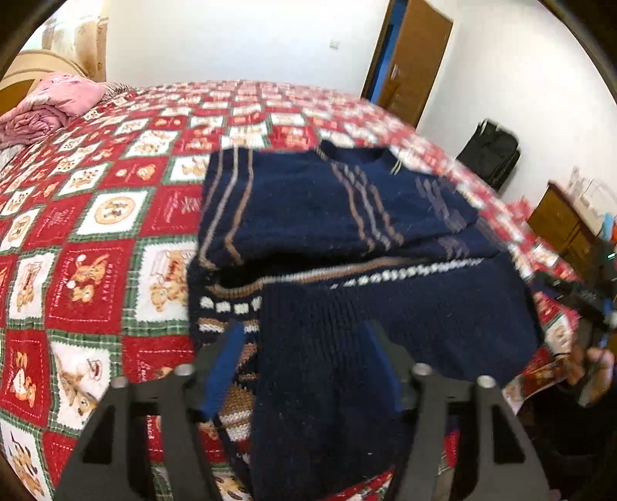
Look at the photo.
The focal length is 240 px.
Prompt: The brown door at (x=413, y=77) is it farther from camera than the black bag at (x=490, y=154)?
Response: yes

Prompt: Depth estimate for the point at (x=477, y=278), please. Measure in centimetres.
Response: 22.9 centimetres

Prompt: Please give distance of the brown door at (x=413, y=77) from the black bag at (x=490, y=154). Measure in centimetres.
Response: 112.7 centimetres

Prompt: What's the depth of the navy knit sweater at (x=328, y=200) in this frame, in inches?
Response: 9.0 inches

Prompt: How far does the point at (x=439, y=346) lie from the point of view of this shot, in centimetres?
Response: 16.0 centimetres

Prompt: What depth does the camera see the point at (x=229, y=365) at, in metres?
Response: 0.088 metres

